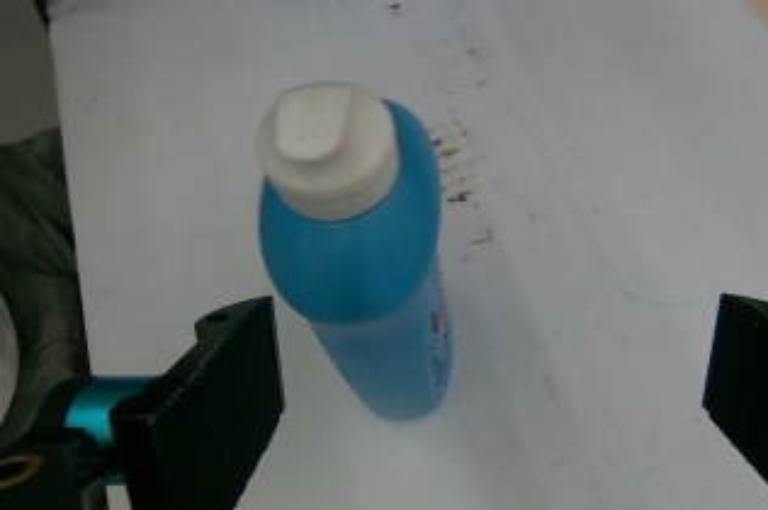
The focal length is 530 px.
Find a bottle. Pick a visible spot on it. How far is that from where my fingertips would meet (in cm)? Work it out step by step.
Where the fingertips would meet: at (478, 321), depth ≈ 11.2 cm
Bottle: at (365, 265), depth ≈ 13.5 cm
Ahead = object depth - fingertip depth = 13.5 - 11.2 = 2.3 cm
Right of the fingertips ≈ -2.7 cm
Down from the fingertips ≈ -1.3 cm
Straight-line distance = sqrt(ahead^2 + right^2 + down^2) = sqrt(2.3^2 + (-2.7)^2 + (-1.3)^2) = 3.8 cm
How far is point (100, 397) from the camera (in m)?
0.073
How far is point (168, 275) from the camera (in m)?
0.323
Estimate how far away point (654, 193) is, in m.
0.332
